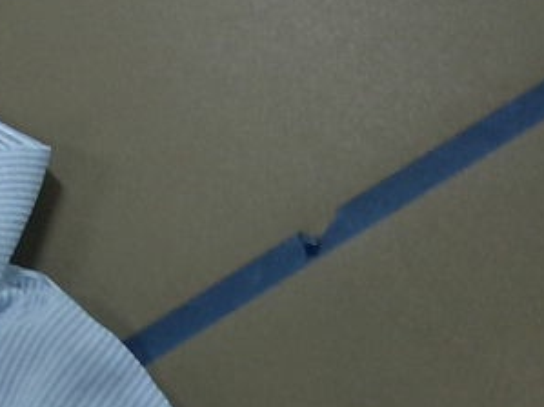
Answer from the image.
How far would I have to move to get from point (392, 289) to point (328, 44) in a straight line?
A. 4.2 centimetres
B. 8.0 centimetres
B
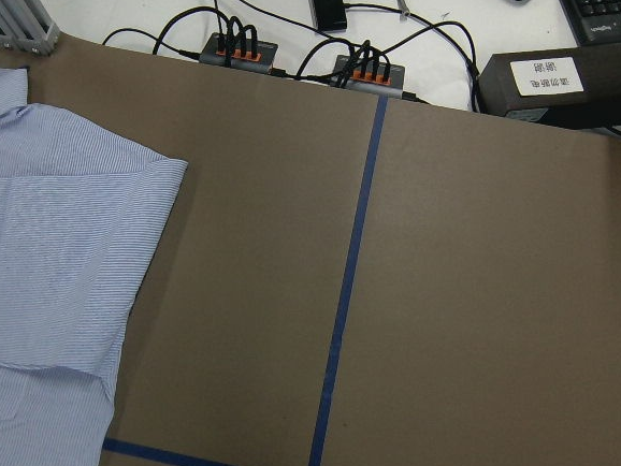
How far would I have to move to get from point (611, 266) to point (517, 217) in a straight line?
A. 10.2 centimetres
B. 19.2 centimetres
C. 5.4 centimetres
A
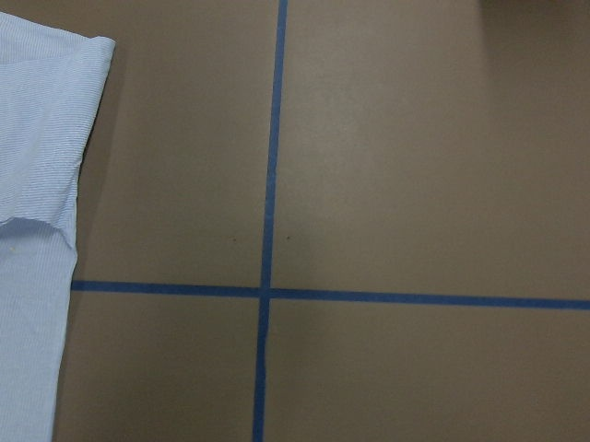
How far would I have to move to get from point (207, 196) to point (150, 342) in a straight line?
A. 5.7 centimetres
B. 15.1 centimetres
C. 9.3 centimetres
B
